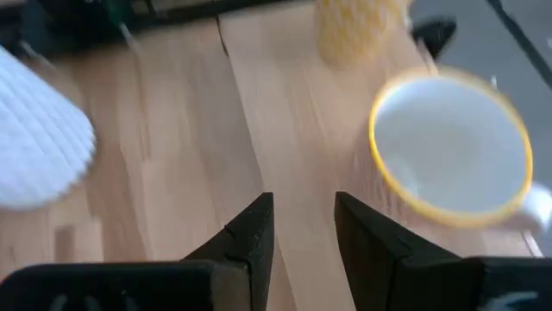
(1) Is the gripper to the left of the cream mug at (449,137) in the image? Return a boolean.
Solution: True
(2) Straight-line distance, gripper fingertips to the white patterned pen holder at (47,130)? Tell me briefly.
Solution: Approximately 243 mm.
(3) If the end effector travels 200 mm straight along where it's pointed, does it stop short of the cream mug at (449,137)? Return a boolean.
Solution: False
